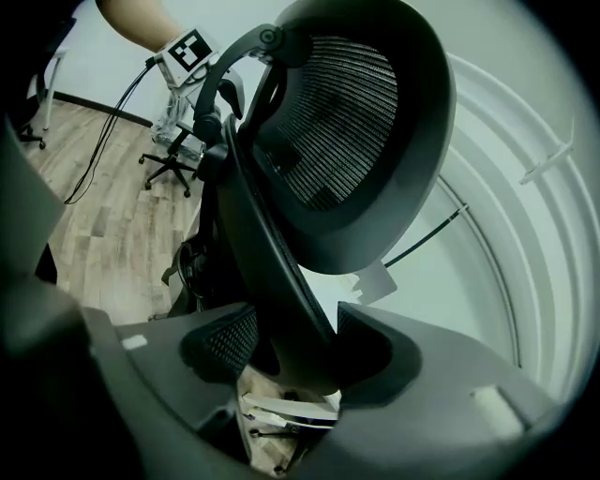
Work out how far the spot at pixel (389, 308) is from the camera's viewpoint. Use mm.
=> Roughly 895 mm
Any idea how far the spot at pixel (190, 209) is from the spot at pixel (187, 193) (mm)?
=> Roughly 183 mm
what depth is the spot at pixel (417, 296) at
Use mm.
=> Roughly 798 mm
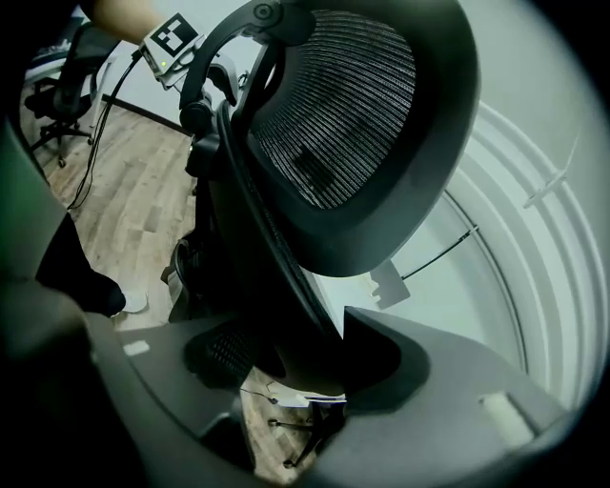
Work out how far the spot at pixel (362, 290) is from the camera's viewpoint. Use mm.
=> Roughly 883 mm
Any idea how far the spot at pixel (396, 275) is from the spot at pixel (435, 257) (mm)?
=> Roughly 451 mm
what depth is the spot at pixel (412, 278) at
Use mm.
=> Roughly 1008 mm
